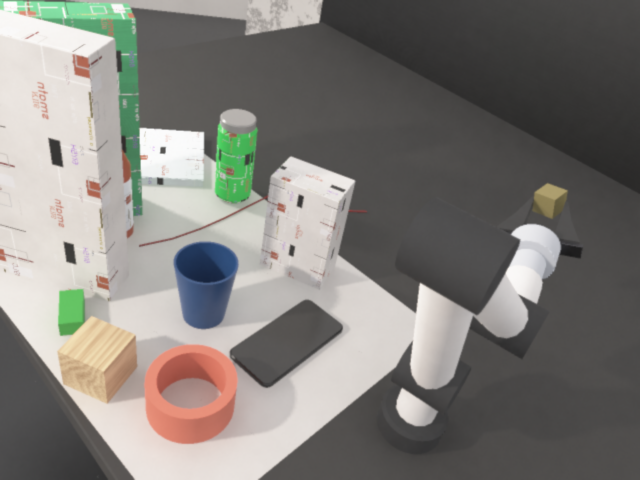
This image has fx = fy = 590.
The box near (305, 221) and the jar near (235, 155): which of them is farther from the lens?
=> the jar
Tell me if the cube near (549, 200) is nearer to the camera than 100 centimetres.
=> yes
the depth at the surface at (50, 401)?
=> 138.6 centimetres
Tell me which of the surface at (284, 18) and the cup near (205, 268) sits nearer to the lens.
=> the cup near (205, 268)
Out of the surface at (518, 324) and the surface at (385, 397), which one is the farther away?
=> the surface at (385, 397)
